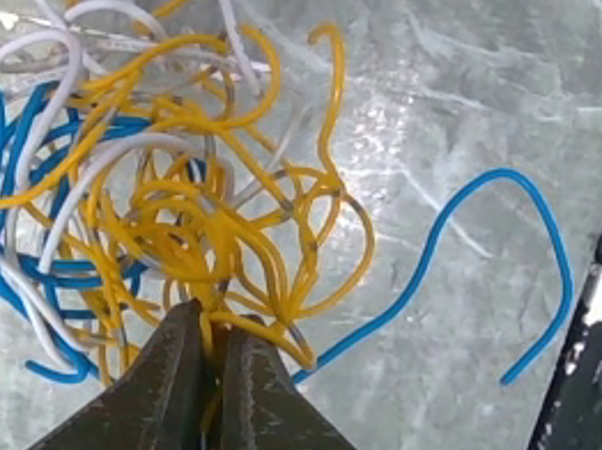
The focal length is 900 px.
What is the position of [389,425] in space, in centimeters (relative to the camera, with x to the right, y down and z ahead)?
(2.6, 6.1, 27.3)

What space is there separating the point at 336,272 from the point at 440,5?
0.08 metres

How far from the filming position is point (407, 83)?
0.24m

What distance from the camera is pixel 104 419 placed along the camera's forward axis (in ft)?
0.31

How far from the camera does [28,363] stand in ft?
0.81

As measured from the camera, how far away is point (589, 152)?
252 mm

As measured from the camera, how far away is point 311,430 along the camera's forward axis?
93 mm

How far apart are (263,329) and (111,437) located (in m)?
0.05

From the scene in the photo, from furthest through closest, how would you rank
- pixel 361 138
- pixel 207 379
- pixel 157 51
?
pixel 361 138, pixel 157 51, pixel 207 379

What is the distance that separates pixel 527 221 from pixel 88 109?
12.9cm

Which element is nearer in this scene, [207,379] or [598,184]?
[207,379]

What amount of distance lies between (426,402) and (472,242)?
52 millimetres

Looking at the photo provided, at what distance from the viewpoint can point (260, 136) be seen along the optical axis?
0.23 m

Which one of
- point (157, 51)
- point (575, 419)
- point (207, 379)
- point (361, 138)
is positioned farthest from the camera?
point (575, 419)

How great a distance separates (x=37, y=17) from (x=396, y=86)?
94 mm

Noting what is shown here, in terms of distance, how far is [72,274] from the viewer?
0.574 ft

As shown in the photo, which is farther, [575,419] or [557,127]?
[575,419]

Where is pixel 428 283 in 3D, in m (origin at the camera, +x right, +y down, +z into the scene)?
(0.036, 0.017, 0.259)

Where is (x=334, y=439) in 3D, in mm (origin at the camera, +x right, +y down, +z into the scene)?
(3, 22, 92)

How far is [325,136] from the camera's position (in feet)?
0.79

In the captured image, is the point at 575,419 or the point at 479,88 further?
the point at 575,419

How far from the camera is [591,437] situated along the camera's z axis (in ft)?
0.92

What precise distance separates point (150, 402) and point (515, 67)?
0.17m
